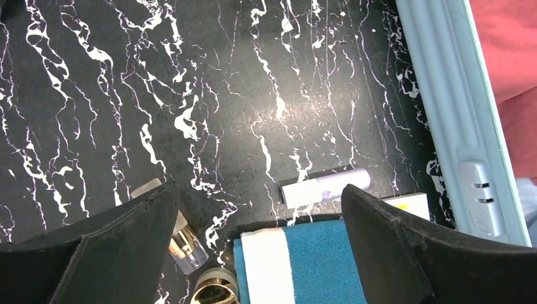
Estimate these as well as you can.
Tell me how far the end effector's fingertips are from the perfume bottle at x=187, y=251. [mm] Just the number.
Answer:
220
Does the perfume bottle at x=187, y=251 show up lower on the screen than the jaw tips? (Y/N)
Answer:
Y.
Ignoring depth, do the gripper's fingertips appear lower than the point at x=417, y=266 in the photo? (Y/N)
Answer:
N.
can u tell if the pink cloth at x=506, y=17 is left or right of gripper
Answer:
right
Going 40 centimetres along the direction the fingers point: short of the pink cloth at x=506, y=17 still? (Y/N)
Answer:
N.
